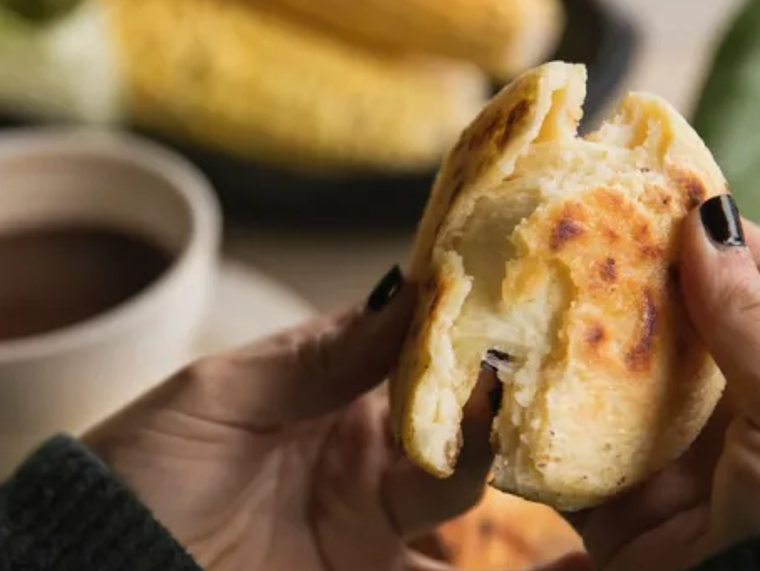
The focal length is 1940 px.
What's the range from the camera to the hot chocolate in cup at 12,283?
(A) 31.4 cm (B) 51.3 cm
(B)
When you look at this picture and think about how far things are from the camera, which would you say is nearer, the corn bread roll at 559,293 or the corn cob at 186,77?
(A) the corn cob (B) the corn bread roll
(B)
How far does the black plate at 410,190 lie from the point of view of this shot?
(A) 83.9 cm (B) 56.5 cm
(B)
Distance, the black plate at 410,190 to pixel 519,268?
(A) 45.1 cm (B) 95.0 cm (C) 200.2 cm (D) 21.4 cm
(D)
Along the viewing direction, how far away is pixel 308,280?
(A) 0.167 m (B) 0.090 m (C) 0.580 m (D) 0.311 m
(C)
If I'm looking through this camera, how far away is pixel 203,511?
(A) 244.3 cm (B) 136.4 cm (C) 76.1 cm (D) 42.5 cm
(D)
